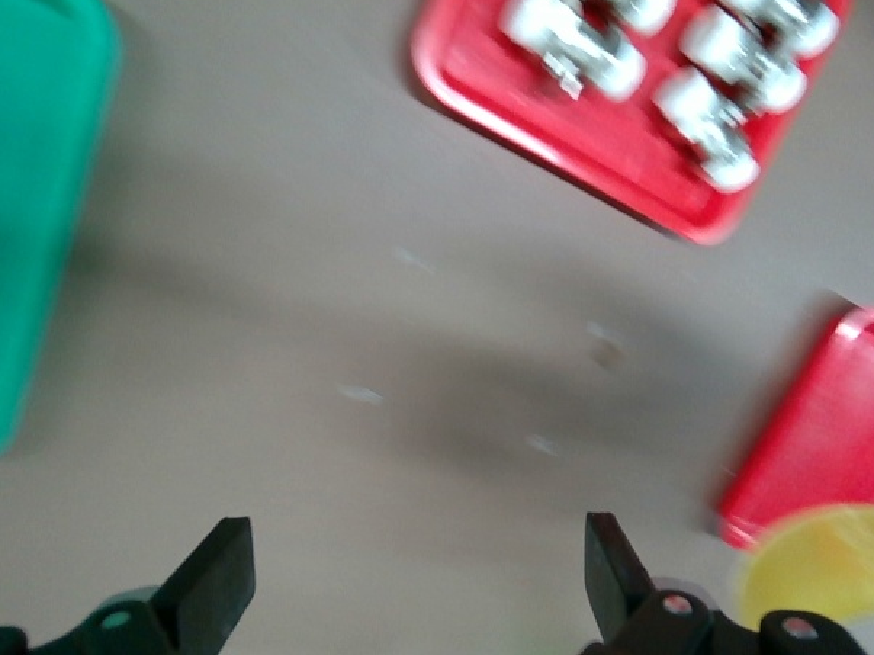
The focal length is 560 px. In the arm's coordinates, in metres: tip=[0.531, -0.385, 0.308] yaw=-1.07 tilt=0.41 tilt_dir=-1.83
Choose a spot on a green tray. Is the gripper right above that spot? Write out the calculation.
Green tray: at (54, 45)
Spot straight below the gripper: (321, 255)
Error right in the picture ~ -0.148 m
Error up in the picture ~ 0.150 m
Picture right, in the arm's axes = (cos(yaw), sin(yaw)) = (cos(-1.07), sin(-1.07)) = (0.480, -0.877)
Picture up, in the arm's axes = (-sin(yaw), cos(yaw)) = (0.877, 0.480)
Move = error right * picture right + error up * picture up = -0.148 * (0.480, -0.877) + 0.150 * (0.877, 0.480) = (0.061, 0.202) m
Target = tip + move = (0.531, -0.385) + (0.061, 0.202) = (0.592, -0.183) m
Length of the move = sqrt(0.061**2 + 0.202**2) = 0.211 m
Lined up (within 0.02 m)? 0.211 >= 0.02, so no
